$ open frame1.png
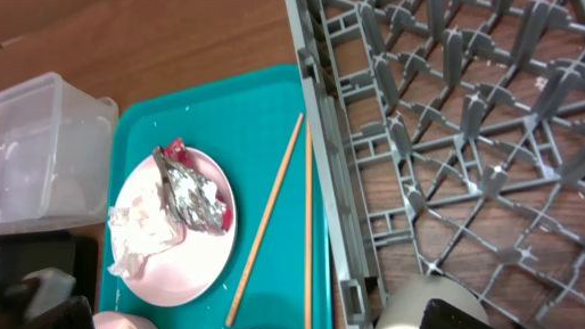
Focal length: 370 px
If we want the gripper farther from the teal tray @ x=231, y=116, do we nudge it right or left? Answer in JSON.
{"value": "right"}
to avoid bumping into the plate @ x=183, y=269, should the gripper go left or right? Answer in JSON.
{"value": "right"}
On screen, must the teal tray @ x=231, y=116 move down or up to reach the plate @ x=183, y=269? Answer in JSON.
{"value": "down"}
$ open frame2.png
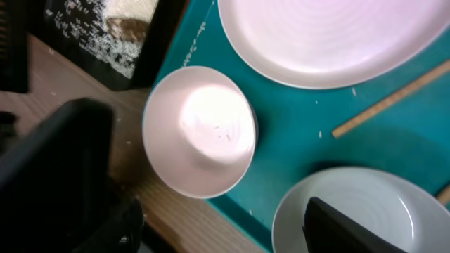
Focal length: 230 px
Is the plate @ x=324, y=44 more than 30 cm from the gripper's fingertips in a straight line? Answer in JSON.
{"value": false}
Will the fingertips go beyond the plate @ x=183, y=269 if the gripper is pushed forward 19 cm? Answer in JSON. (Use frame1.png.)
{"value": false}
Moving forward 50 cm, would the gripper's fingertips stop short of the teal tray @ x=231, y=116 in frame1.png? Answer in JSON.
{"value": false}
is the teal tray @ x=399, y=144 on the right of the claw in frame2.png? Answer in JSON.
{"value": true}
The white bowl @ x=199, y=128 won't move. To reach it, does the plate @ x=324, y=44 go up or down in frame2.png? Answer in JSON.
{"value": "down"}
